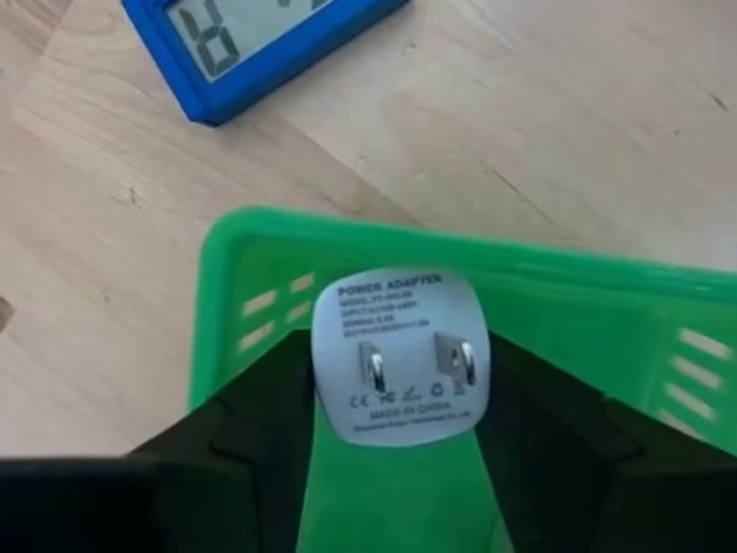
**Question:** Does the left half of the photo contain less or more of the green tray at x=552, y=332 than the right half?
**Answer:** less

**Question:** If the robot kept only the right half of the image, would the part of the green tray at x=552, y=332 still be visible?
**Answer:** yes

